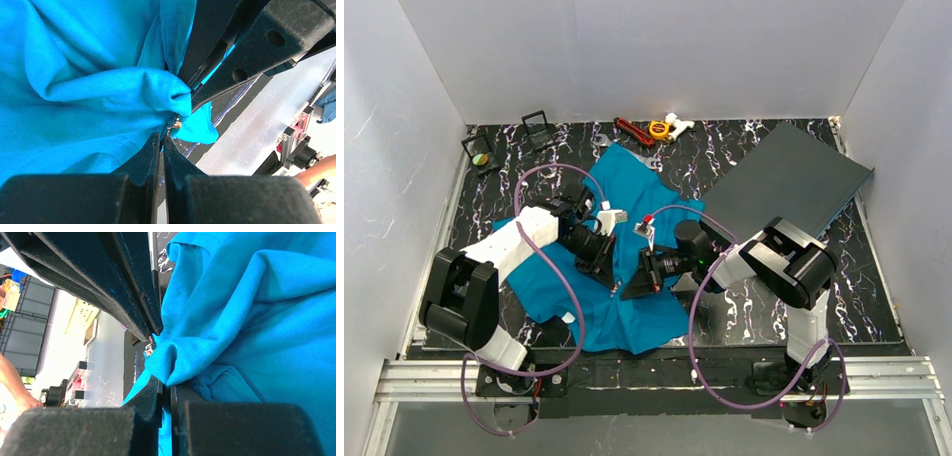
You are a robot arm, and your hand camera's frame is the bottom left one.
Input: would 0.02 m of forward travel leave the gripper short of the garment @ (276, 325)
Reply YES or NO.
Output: NO
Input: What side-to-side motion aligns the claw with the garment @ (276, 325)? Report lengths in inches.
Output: Around 3.0 in to the right.
